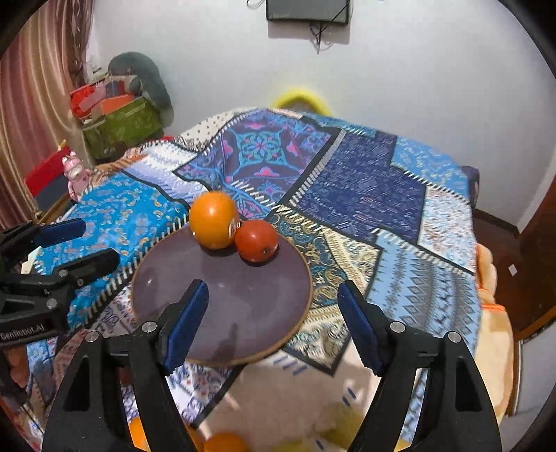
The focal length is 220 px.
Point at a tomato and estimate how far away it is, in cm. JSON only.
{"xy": [256, 241], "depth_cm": 23.4}
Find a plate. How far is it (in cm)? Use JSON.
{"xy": [243, 312], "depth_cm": 20.0}
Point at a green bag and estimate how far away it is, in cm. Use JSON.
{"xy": [118, 128], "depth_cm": 95.0}
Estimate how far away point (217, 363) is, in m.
0.142
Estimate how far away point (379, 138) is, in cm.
39.6
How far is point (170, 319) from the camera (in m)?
0.077
